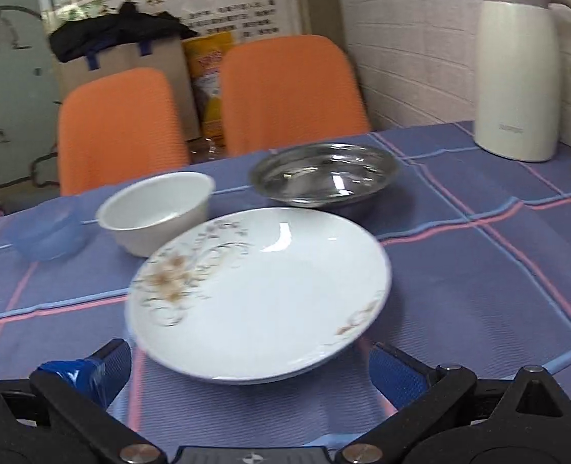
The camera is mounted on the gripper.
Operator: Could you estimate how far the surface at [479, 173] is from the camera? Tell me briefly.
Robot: Looking through the camera, the surface at [479, 173] is about 16.2 in away.
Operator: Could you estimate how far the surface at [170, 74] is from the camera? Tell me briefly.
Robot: Looking through the camera, the surface at [170, 74] is about 44.0 in away.
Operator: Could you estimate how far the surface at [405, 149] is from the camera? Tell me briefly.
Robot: Looking through the camera, the surface at [405, 149] is about 19.5 in away.
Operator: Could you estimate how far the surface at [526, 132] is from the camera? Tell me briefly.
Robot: Looking through the camera, the surface at [526, 132] is about 16.2 in away.
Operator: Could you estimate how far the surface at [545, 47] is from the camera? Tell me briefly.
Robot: Looking through the camera, the surface at [545, 47] is about 14.1 in away.
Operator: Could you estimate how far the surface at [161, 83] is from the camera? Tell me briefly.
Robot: Looking through the camera, the surface at [161, 83] is about 34.0 in away.
